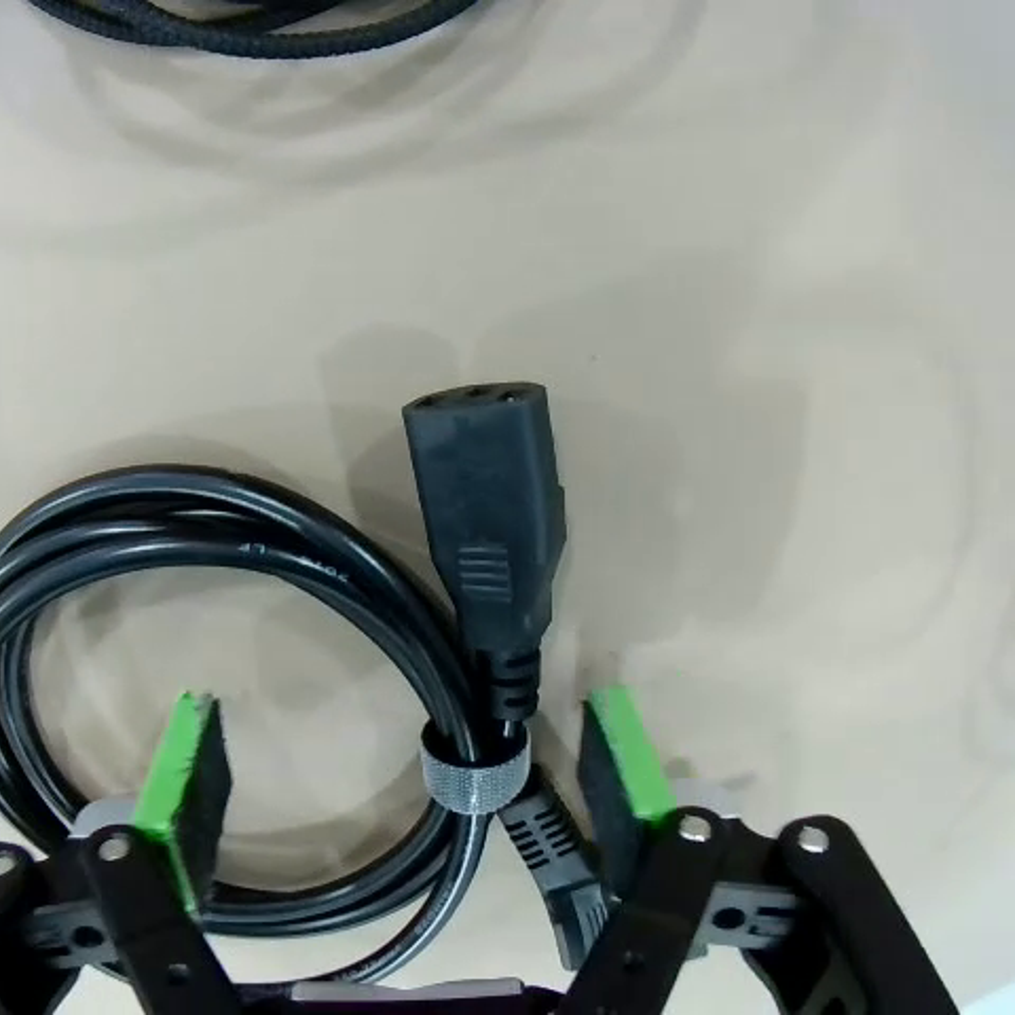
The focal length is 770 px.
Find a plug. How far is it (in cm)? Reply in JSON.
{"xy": [483, 449], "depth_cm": 11.7}
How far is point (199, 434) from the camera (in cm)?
14.0
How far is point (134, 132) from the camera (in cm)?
11.9
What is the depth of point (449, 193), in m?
0.12
